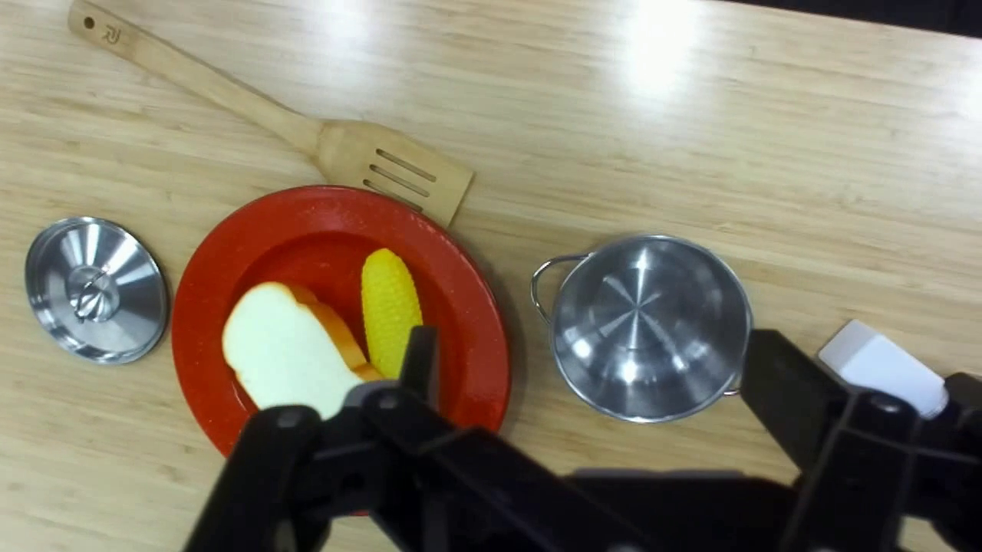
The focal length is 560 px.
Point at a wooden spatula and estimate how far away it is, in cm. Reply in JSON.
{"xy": [368, 149], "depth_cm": 38.4}
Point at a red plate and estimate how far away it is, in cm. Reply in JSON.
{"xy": [476, 338], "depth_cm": 40.7}
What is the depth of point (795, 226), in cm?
36.8
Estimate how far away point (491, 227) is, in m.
0.395
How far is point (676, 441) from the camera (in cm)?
41.9
